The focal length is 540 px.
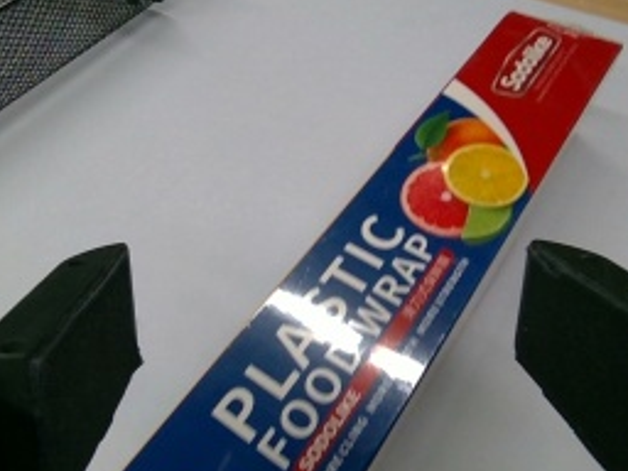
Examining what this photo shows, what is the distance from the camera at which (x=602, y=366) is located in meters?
0.079

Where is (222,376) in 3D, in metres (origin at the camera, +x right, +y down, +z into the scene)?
(-0.026, 0.040, 0.150)

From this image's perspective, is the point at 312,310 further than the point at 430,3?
No

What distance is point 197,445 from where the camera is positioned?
13.9 centimetres

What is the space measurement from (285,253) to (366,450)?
0.118 metres

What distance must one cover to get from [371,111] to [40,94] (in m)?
0.196

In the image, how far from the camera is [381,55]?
33.3 cm

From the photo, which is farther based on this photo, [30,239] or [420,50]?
[420,50]

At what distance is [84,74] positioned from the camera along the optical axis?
320 mm

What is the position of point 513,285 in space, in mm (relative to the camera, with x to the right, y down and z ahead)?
(85, 22, 234)

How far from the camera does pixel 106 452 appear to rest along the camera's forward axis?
19.0 cm

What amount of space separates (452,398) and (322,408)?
0.258ft

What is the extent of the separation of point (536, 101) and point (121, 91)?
22.5 centimetres

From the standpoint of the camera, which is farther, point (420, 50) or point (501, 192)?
point (420, 50)

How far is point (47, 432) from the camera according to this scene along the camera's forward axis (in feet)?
0.209

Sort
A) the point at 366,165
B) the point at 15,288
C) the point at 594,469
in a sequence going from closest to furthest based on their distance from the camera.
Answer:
1. the point at 594,469
2. the point at 15,288
3. the point at 366,165

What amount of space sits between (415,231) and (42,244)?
0.575ft

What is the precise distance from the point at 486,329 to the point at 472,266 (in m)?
0.060

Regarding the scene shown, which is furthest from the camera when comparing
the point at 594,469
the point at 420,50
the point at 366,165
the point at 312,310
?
the point at 420,50

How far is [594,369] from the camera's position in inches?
3.18

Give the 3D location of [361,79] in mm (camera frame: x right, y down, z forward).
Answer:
(28, -93, 319)

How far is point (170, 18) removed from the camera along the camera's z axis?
1.171 ft

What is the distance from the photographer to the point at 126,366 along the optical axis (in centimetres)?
8.8
